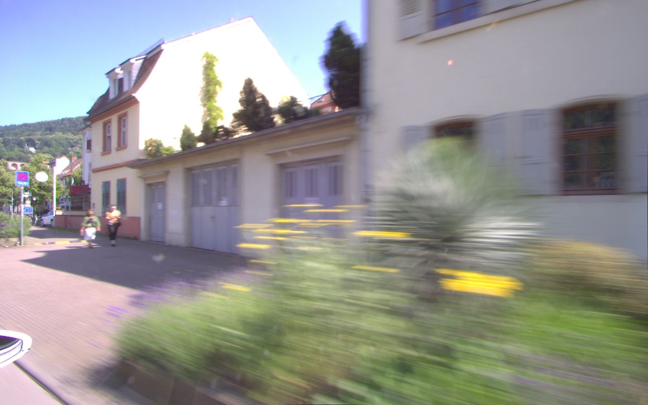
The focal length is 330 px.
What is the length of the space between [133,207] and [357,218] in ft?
48.3

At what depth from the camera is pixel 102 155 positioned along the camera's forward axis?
20508mm

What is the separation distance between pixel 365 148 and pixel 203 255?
6.68m

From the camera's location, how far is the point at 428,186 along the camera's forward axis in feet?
8.45

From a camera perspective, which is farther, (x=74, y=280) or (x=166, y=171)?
(x=166, y=171)

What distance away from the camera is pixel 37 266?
8.62 metres

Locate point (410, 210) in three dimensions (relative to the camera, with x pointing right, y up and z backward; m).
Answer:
(0.67, -0.01, -2.59)

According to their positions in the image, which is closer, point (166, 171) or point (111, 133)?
point (166, 171)

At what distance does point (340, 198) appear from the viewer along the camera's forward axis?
8.39 metres

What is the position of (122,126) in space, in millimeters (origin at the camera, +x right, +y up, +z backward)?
(-11588, 4518, -19010)

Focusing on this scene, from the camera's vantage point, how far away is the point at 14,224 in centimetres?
1524

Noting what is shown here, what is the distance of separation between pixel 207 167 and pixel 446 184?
11724 mm

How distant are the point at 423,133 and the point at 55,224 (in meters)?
34.5

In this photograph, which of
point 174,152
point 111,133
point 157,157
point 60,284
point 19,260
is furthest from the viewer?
point 111,133

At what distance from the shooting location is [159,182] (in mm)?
16065

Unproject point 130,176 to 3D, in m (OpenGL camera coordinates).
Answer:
(-10.45, 1.67, -17.86)

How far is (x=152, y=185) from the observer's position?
54.8 ft

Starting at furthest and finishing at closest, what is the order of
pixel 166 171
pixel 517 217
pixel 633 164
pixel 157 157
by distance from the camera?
1. pixel 157 157
2. pixel 166 171
3. pixel 633 164
4. pixel 517 217

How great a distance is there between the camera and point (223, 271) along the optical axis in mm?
8340

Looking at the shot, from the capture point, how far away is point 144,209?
658 inches

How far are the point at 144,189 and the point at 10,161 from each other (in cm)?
5596

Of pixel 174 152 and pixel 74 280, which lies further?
pixel 174 152

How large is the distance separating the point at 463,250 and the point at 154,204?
1691cm
